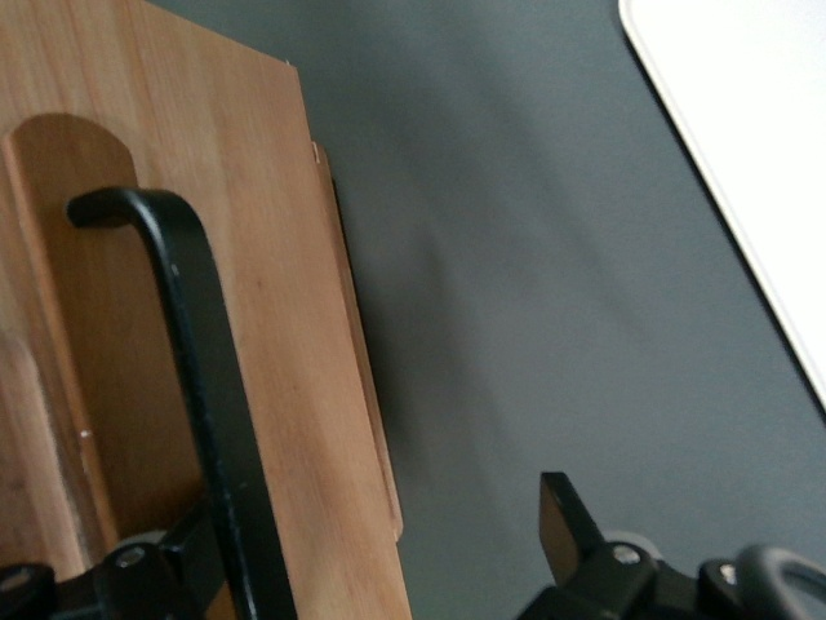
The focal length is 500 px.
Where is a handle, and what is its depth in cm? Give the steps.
Position in the image: (168, 225)
Edges: (121, 188), (289, 581)
Span in pixels = √((289 - 121)² + (581 - 188)²) = 427 px
Physical span ≈ 9.7 cm
Distance = focal length · physical span / span in pixels = 500 · 9.7 / 427 = 11.4 cm
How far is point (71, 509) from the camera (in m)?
0.110
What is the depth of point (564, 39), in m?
0.310
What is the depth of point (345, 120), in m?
0.385
